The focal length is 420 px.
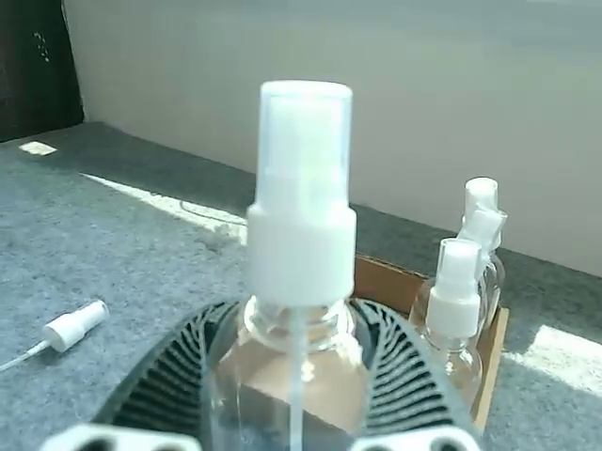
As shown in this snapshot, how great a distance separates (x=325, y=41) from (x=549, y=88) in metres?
0.230

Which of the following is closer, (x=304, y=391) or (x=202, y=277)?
(x=304, y=391)

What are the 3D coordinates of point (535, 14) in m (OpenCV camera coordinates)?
(0.193, -0.182, 0.366)

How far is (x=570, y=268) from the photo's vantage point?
1.442ft

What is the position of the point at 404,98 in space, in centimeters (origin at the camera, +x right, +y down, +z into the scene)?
(9.9, -13.6, 45.2)

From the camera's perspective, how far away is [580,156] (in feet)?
1.296

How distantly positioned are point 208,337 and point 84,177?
52.7 centimetres

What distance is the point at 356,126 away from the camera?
0.491 metres

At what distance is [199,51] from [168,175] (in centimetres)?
16.7

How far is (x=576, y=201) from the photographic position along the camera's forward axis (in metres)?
0.413

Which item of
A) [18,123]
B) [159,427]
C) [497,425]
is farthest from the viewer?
[18,123]

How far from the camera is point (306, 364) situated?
8.9 centimetres

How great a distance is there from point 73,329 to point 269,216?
27.7cm

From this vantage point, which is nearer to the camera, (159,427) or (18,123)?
(159,427)

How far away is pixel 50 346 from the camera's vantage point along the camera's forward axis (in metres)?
0.306

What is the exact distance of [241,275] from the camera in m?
0.391

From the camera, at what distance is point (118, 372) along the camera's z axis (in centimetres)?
29.0
